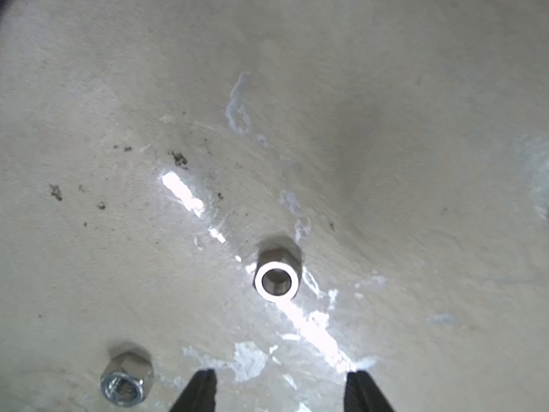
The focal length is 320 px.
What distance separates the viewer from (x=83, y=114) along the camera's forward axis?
109mm

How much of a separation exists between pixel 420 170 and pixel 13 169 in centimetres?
14.0

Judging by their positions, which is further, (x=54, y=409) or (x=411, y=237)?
(x=54, y=409)

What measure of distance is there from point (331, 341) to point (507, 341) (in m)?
0.07

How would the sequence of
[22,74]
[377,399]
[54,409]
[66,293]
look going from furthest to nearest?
[54,409], [66,293], [22,74], [377,399]

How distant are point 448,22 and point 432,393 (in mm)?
133

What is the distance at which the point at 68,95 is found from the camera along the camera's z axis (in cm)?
10.7

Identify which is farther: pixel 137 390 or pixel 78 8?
pixel 137 390

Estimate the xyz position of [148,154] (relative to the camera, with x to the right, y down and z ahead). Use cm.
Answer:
(-4.3, -1.6, 11.1)

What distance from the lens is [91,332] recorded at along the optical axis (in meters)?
0.14

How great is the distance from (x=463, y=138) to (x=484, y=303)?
0.199ft

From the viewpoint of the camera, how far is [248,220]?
0.12 metres

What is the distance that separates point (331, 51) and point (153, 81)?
0.06 metres

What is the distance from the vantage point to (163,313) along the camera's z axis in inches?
5.24

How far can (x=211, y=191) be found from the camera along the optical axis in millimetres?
114

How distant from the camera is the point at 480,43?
9.2 centimetres

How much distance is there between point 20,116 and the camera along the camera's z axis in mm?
111

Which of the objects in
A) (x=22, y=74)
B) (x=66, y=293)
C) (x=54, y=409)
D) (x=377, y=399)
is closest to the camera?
(x=377, y=399)

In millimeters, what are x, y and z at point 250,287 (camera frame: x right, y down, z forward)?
(-9, 29, 126)

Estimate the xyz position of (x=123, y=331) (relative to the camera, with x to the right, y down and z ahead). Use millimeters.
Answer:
(-63, 49, 138)

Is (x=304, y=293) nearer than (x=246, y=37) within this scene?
No

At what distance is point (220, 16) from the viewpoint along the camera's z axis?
0.10 meters

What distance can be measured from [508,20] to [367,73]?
0.134 feet
